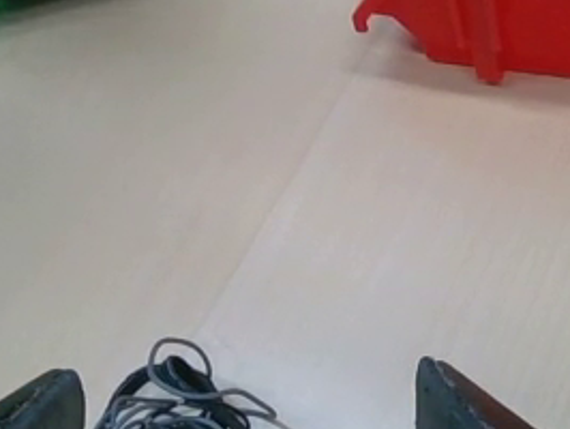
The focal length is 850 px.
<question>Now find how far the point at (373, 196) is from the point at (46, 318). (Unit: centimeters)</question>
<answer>roughly 14.9 centimeters</answer>
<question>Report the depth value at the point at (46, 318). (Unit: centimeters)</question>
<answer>About 36.1 centimeters.</answer>
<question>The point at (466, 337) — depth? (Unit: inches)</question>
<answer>11.6 inches, roughly.</answer>
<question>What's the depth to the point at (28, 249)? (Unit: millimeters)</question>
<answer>Around 386 millimeters.</answer>
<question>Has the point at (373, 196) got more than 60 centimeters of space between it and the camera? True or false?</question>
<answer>false</answer>
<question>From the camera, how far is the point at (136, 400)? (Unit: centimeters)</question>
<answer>Approximately 29.2 centimeters.</answer>
